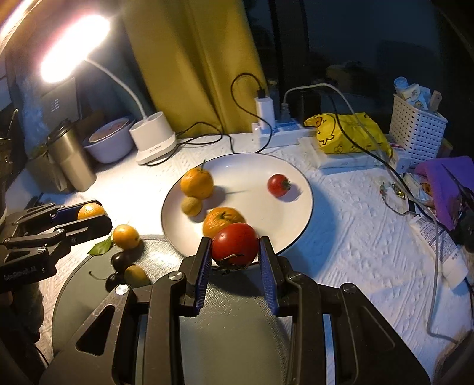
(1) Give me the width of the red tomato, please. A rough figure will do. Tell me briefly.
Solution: 3 cm wide.
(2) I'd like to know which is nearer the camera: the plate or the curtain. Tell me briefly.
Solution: The plate sits closer.
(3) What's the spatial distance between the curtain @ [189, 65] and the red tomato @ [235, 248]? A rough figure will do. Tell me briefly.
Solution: I'd say 33 cm.
